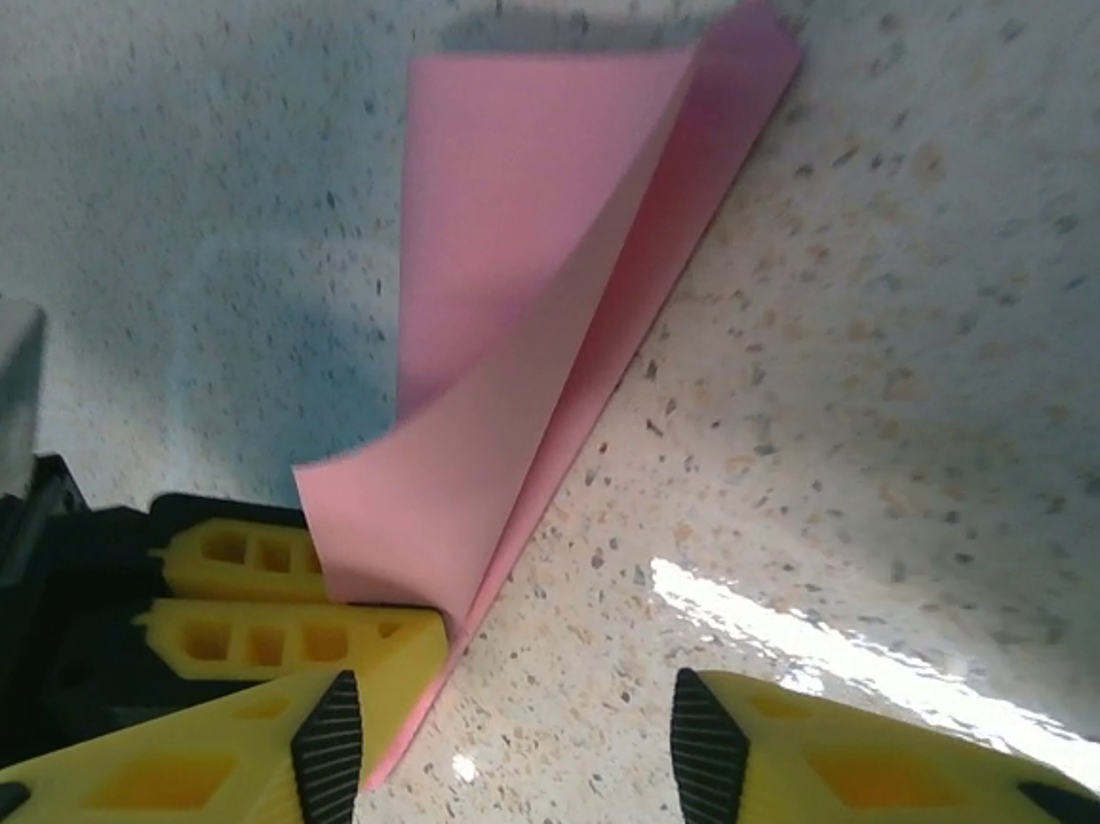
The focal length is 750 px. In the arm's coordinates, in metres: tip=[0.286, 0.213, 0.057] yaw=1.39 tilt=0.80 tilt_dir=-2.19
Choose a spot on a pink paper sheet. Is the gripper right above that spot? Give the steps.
Pink paper sheet: pixel (568, 176)
Going straight down, the gripper lands at: (717, 594)
Gap right in the image ≈ -0.030 m
Gap up in the image ≈ 0.074 m
Image right, in the arm's axes = (cos(yaw), sin(yaw)) = (cos(1.39), sin(1.39)) = (0.180, 0.984)
Image up, in the arm's axes = (-sin(yaw), cos(yaw)) = (-0.984, 0.180)
Move = gap right × image right + gap up × image up = -0.030 × (0.180, 0.984) + 0.074 × (-0.984, 0.180) = (-0.078, -0.016) m
Goal = tip + move = (0.286, 0.213) + (-0.078, -0.016) = (0.208, 0.197) m
Length of the move = √((-0.078)² + (-0.016)²) = 0.080 m
Lined up (within 0.02 m)? 0.080 ≥ 0.02, so no
